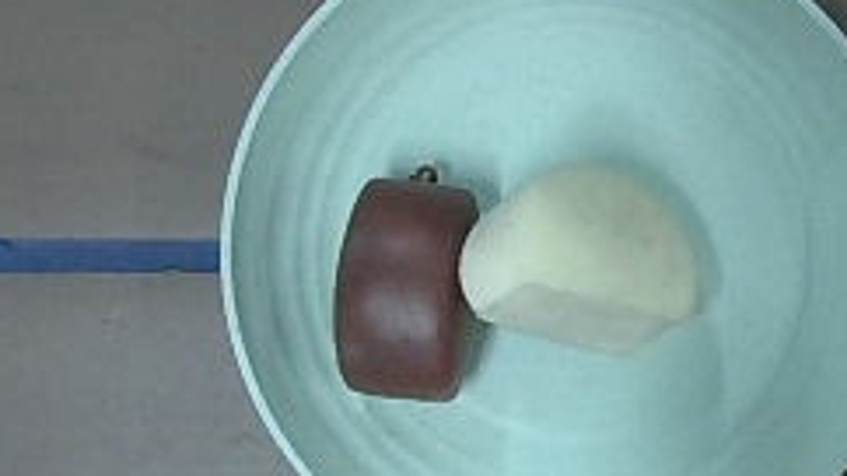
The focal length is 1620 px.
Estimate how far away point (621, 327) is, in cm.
44.9
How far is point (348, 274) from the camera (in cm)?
45.1
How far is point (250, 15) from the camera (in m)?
0.486
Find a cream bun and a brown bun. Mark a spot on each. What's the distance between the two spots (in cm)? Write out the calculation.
Cream bun: at (589, 267), depth ≈ 43.4 cm
Brown bun: at (407, 288), depth ≈ 44.9 cm
Gap across the image ≈ 5.1 cm
Depth gap = 44.9 − 43.4 = 1.5 cm
Straight-line distance = √(gap across the image² + depth gap²) = √(5.1² + 1.5²) = 5.3 cm
